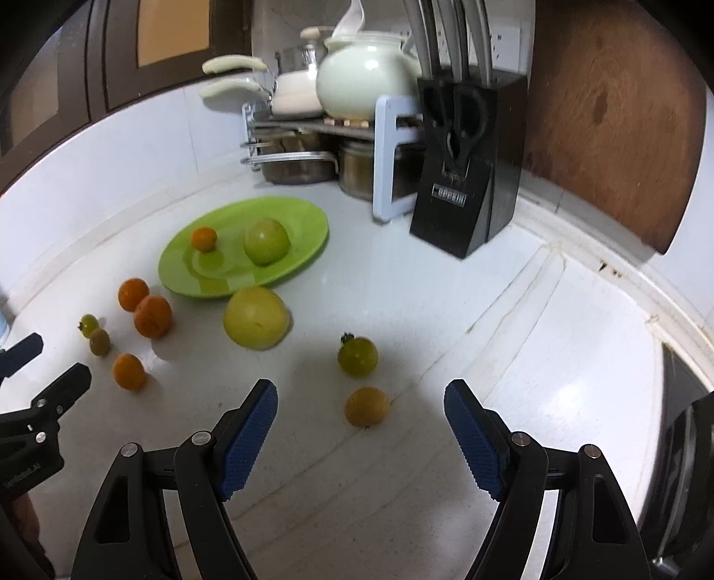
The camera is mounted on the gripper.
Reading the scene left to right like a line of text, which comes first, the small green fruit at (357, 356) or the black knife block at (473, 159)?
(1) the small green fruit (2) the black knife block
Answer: 1
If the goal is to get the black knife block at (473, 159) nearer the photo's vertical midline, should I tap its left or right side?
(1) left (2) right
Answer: 2
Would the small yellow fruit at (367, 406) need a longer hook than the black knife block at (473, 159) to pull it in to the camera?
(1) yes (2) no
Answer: 2
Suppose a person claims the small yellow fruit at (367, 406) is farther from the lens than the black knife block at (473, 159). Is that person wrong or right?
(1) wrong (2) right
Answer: 1
